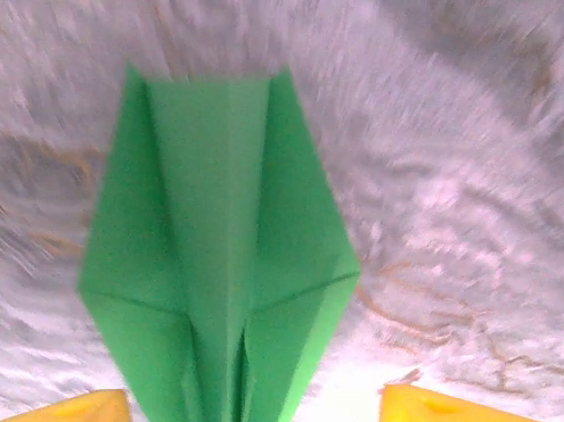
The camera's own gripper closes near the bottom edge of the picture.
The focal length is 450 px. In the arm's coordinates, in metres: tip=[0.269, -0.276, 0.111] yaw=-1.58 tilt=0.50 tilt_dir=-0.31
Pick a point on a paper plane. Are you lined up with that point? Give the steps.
Paper plane: pixel (218, 276)
Spot straight below the gripper: (218, 342)
Offset right in the image: about 0.000 m
Offset up in the image: about 0.025 m
Image right, in the arm's axes = (cos(yaw), sin(yaw)) = (cos(-1.58), sin(-1.58)) = (-0.009, -1.000)
Image up, in the arm's axes = (-sin(yaw), cos(yaw)) = (1.000, -0.009)
Move = offset right * image right + offset up * image up = 0.000 * (-0.009, -1.000) + 0.025 * (1.000, -0.009) = (0.025, 0.000) m
Target = tip + move = (0.269, -0.276) + (0.025, 0.000) = (0.294, -0.276) m
Distance to move = sqrt(0.025^2 + 0.000^2) = 0.025 m
Lined up (within 0.02 m)? 0.025 >= 0.02, so no
